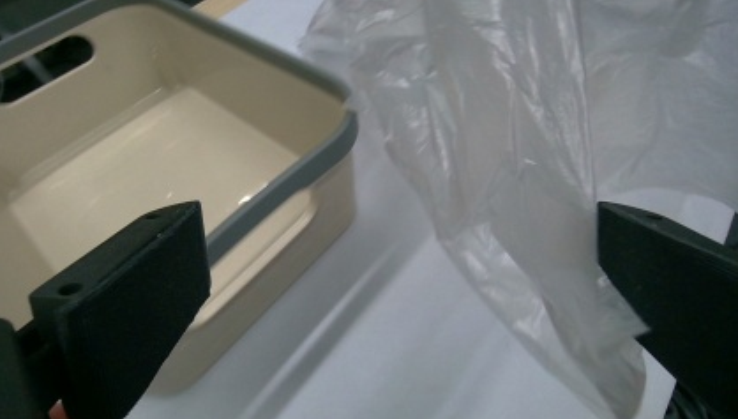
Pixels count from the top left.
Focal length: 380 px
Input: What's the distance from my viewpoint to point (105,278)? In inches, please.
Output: 2.4 in
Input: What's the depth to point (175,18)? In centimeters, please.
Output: 29.0 cm
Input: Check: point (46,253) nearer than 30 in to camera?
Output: yes
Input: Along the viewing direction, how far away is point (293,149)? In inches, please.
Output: 11.6 in
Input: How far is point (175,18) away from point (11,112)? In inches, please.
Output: 5.7 in
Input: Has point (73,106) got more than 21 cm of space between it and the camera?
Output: yes
